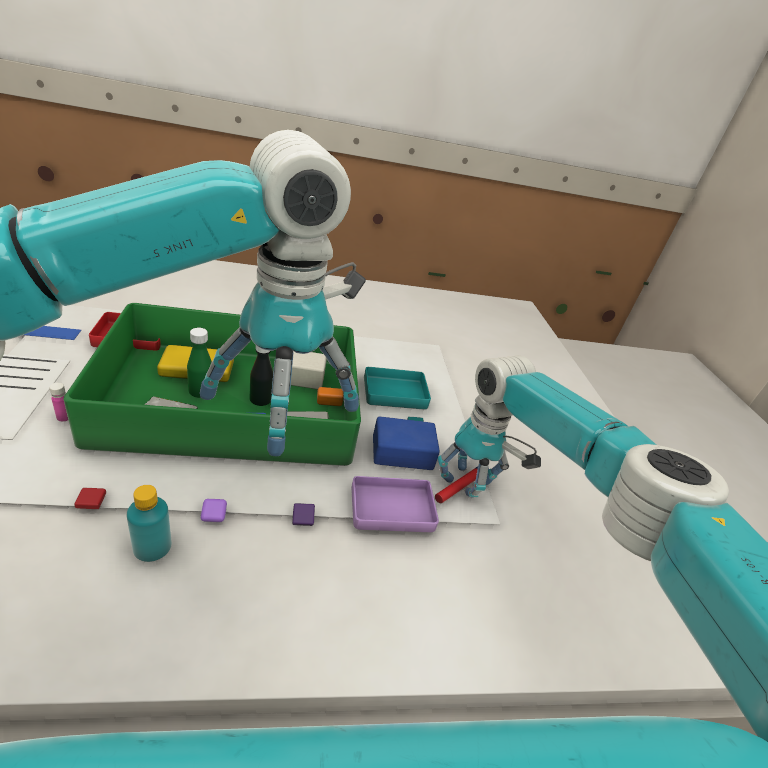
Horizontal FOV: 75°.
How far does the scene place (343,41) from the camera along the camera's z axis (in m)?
1.488

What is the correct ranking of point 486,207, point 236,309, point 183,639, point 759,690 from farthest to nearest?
point 486,207
point 236,309
point 183,639
point 759,690

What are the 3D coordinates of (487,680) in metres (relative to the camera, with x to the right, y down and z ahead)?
(0.128, 0.365, 0.614)

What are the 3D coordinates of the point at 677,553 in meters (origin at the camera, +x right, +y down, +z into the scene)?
(0.250, 0.144, 0.424)

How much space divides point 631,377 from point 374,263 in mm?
990

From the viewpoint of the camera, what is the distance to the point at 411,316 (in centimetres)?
136.7

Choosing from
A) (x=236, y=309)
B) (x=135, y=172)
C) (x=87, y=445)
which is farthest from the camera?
(x=135, y=172)

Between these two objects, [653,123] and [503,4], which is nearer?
[503,4]

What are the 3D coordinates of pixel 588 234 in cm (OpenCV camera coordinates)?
(79.0, -57.7, 192.4)

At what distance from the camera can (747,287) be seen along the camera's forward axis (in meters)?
1.601

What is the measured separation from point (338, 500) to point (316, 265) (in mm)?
466

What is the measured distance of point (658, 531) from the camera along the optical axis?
47.2 centimetres

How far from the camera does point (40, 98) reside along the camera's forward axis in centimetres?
148.9

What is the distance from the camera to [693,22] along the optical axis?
154.2 centimetres

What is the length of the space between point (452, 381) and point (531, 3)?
3.945ft

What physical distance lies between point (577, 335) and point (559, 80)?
1012 millimetres

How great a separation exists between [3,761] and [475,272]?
195.4 cm

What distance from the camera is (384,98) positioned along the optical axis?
1586 millimetres

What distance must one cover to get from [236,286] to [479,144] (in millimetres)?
980

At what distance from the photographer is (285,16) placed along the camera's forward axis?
4.723 ft

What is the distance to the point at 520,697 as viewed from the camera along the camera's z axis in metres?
0.618

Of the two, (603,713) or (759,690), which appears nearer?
(759,690)
